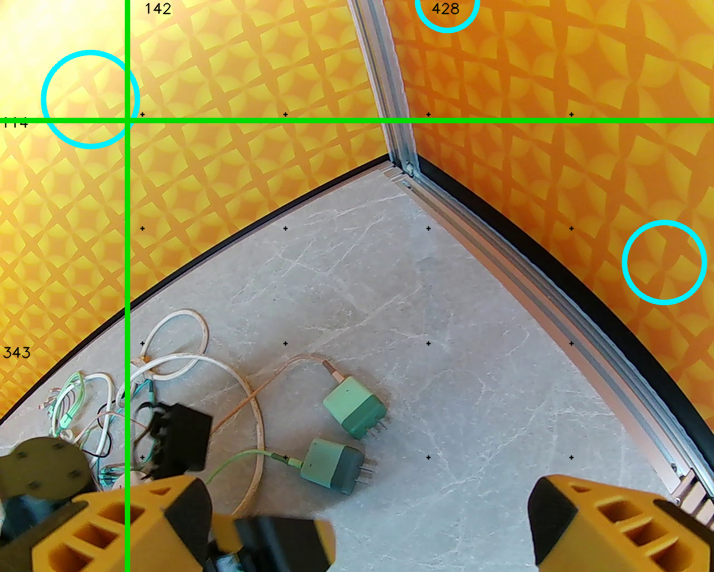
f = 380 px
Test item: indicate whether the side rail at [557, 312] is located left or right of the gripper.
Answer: right
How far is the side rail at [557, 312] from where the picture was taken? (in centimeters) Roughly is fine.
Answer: about 37 centimetres
